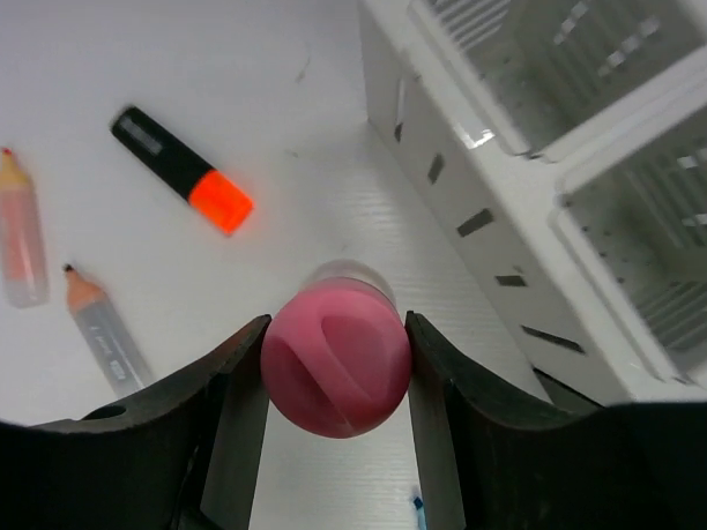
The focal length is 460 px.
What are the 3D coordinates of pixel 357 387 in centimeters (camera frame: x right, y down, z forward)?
(0.1, 3.2, 12.1)

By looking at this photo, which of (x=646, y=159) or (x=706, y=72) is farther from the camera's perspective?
(x=646, y=159)

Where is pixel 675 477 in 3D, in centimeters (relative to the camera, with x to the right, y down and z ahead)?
(2.2, 1.5, 3.1)

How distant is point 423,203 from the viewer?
0.949ft

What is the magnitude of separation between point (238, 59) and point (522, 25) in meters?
0.18

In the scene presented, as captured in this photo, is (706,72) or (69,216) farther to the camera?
(69,216)

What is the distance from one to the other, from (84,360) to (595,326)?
0.29m

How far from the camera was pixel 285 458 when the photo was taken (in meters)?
0.28

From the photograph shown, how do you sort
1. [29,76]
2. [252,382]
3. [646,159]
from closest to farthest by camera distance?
[252,382]
[646,159]
[29,76]

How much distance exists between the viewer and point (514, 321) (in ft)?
0.83

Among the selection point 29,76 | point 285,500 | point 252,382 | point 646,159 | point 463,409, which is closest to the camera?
point 463,409

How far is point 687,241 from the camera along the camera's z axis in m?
0.22

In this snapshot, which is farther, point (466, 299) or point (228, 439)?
point (466, 299)

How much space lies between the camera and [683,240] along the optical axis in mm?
225

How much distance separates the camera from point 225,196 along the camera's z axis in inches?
11.01

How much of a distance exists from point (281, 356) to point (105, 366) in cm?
22.2

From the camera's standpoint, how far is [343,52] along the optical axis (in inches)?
11.66

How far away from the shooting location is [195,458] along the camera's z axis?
0.07 m

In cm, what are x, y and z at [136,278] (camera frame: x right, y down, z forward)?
(-14.0, 0.9, 29.4)

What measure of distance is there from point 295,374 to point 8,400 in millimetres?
275

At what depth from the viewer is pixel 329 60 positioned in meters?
0.30

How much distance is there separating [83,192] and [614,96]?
0.31 metres

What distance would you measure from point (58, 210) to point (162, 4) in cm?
15.4
